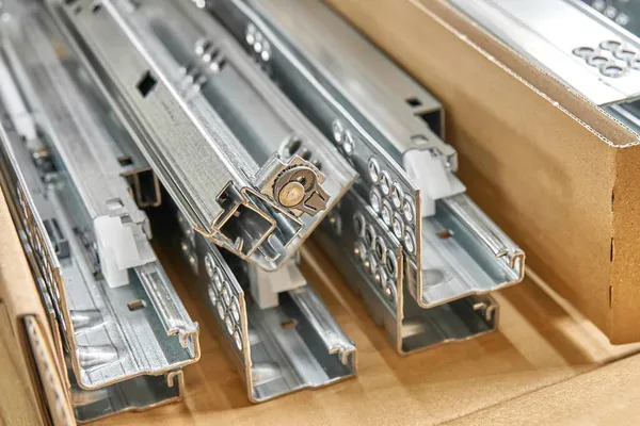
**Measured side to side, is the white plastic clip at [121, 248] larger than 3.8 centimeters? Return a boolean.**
false

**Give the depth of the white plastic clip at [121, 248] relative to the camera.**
It's 0.568 meters away.

